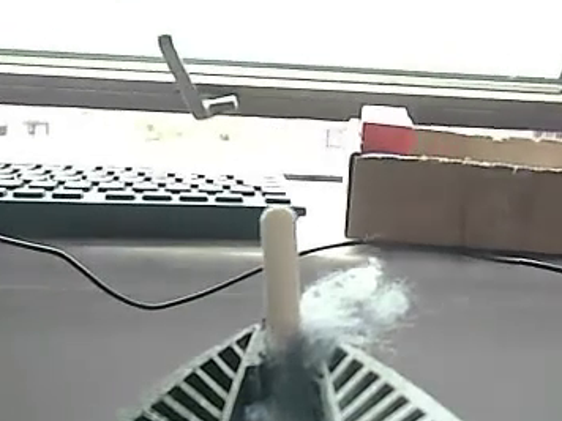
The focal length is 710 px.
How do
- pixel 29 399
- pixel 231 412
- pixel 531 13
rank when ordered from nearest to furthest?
pixel 231 412 → pixel 29 399 → pixel 531 13

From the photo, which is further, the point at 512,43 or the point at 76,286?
the point at 512,43

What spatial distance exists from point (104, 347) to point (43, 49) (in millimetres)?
404

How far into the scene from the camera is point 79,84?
71.4cm

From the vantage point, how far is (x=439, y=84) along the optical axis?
0.743 m

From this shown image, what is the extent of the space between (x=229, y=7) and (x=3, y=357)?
1.362ft

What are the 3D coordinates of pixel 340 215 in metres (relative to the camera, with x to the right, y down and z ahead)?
(0.036, 0.003, 0.437)

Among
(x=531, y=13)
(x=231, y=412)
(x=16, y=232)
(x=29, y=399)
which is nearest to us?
(x=231, y=412)

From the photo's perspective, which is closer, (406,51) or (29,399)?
(29,399)

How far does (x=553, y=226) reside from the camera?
0.391 m

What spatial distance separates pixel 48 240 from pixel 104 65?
394 millimetres

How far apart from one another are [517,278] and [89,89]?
48.3 centimetres

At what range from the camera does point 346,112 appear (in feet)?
2.449

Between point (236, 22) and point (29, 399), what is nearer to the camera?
point (29, 399)

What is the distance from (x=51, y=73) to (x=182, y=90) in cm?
13.2

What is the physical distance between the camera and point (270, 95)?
2.421 ft

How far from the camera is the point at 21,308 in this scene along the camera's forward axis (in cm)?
43.4

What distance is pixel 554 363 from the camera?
1.443 feet

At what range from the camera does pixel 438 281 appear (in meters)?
0.395

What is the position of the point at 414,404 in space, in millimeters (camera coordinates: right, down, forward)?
(20, 29, 104)

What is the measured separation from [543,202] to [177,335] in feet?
0.755

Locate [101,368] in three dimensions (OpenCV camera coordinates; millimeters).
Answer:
(-111, 98, 448)

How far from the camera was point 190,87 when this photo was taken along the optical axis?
69.5cm
